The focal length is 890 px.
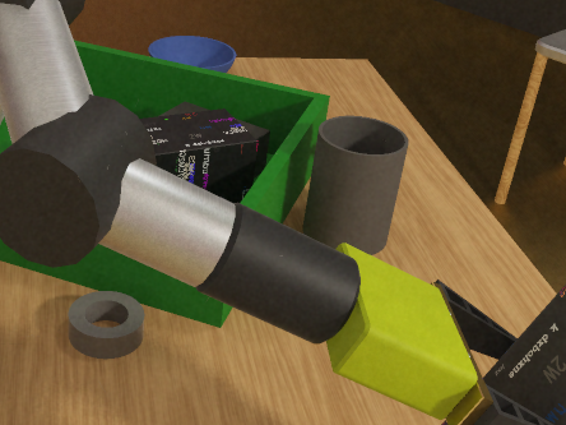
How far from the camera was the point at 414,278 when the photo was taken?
45.9cm

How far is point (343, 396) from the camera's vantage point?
62.8cm

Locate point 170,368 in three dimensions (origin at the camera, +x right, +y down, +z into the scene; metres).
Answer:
(-0.080, 0.110, 0.627)

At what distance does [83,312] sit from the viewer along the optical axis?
0.636m

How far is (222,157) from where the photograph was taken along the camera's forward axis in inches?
29.56

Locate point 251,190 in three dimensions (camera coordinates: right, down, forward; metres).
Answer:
(-0.025, -0.017, 0.706)

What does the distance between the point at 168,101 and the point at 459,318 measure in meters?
0.526

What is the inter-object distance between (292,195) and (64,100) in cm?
46.2

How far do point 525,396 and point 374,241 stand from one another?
1.140 feet

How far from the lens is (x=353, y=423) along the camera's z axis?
23.89 inches

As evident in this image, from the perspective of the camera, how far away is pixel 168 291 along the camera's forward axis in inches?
26.41

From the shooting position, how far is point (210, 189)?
76.3cm

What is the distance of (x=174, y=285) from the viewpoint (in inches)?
26.23
